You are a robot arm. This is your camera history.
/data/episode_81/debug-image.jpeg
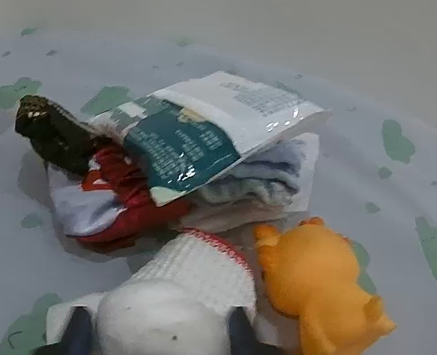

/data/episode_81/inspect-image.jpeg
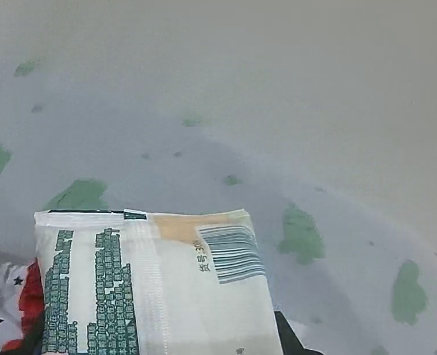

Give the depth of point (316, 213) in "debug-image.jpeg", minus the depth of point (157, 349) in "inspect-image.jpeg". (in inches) 5.9 in
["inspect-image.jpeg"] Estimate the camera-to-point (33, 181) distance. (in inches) 10.0 in
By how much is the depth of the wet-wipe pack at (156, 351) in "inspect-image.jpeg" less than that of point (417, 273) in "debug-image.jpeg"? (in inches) 5.0 in
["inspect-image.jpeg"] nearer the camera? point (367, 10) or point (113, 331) point (113, 331)
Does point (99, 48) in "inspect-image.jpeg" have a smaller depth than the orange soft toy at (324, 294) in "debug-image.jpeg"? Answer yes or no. no
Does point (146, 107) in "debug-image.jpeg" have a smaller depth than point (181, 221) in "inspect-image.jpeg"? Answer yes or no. no
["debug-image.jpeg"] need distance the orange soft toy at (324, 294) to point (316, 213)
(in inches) 3.8 in
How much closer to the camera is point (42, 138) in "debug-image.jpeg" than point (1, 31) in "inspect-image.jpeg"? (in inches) 7.4 in
